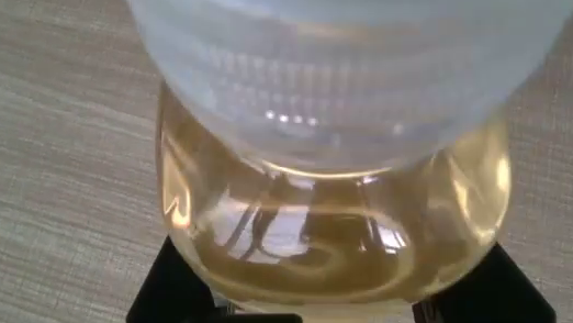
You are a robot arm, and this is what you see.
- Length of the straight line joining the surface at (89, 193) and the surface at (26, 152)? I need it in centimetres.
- 4.7 centimetres
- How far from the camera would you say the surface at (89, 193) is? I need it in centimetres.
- 19.4 centimetres
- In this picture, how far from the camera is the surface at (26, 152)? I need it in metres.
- 0.201 metres
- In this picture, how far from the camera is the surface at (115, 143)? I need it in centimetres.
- 20.2 centimetres
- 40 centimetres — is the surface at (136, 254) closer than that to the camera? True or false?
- true
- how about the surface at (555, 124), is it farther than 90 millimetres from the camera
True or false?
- true
